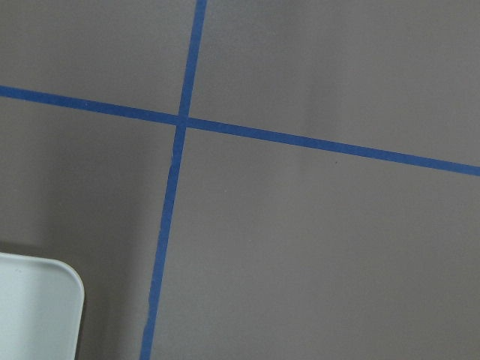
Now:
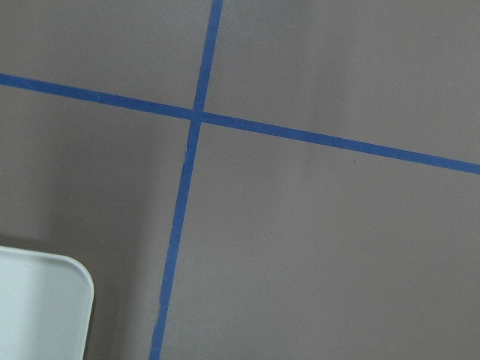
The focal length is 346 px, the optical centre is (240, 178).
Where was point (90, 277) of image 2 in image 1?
[80, 281]
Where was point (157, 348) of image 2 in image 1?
[148, 348]
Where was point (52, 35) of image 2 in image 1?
[40, 46]
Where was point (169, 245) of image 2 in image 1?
[158, 247]
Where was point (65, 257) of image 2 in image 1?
[56, 261]
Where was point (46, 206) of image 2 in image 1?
[36, 212]
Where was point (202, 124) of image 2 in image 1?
[188, 129]
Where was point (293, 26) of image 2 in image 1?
[274, 33]
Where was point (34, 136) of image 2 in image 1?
[24, 144]
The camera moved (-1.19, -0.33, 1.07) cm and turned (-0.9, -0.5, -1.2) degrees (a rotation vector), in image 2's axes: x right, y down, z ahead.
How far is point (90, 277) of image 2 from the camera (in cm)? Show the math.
Match in image 1: (80, 281)
Lens distortion: small
With the camera's turn undone = (80, 281) rotated by (0.9, 0.5, 1.2) degrees = (82, 271)
Parallax in x = 82 - 90 = -8 px, too small to triangulate
Depth by eye ≈ 32.1 cm
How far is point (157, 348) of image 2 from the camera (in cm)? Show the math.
Match in image 1: (148, 348)
Lens distortion: small
With the camera's turn undone = (148, 348) rotated by (0.9, 0.5, 1.2) degrees = (148, 339)
Parallax in x = 148 - 157 = -9 px, too small to triangulate
Depth by eye ≈ 33.6 cm
